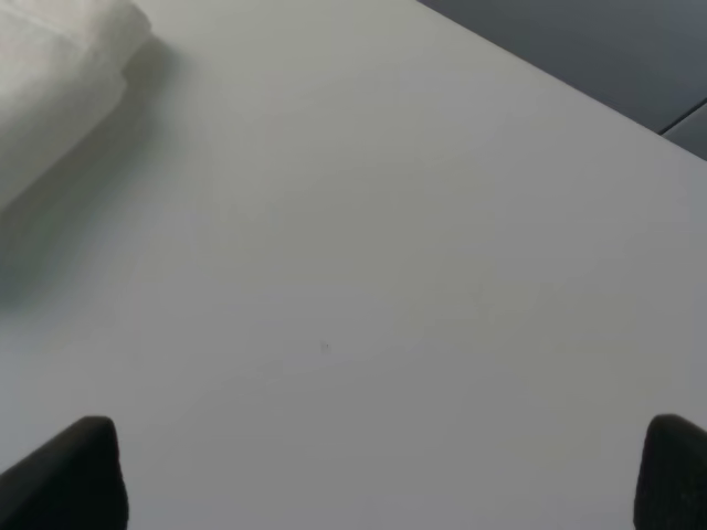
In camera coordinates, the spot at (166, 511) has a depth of 36 centimetres.
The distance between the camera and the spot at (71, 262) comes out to 38 centimetres.
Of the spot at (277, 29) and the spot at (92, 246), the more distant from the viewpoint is the spot at (277, 29).
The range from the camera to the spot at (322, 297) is 41 centimetres.
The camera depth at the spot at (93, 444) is 12 centimetres.
